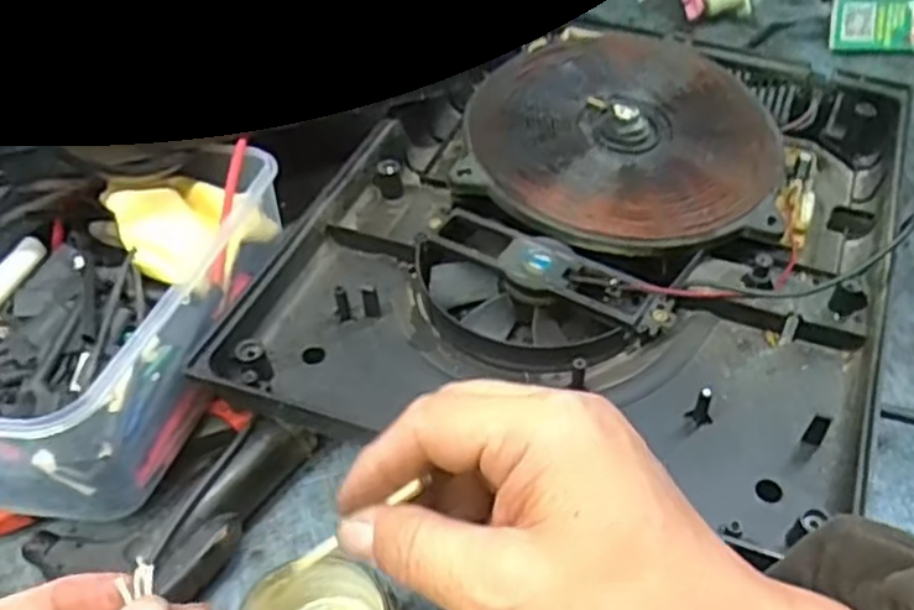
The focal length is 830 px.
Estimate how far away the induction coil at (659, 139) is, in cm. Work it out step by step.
Edges: (467, 143), (783, 143)
Physical size ≈ 18.1 cm
Apparent size = 783 - 467 = 316 px
Distance = focal length × physical size / apparent size = 830 × 18.1 / 316 = 47.5 cm
